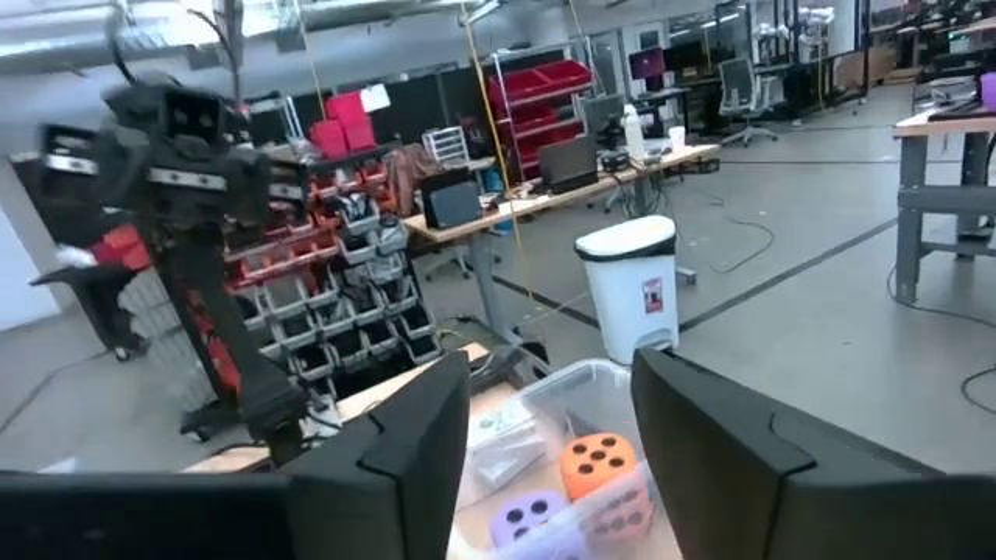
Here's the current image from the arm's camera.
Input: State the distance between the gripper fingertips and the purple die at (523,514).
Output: 45.0 centimetres in a straight line.
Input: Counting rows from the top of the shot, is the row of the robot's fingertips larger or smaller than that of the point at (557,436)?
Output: The row number is smaller for the robot's fingertips.
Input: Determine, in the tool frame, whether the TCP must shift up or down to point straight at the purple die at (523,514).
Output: The gripper should go down.
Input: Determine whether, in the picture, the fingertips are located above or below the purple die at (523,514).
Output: The fingertips appear above the purple die at (523,514) in the picture.
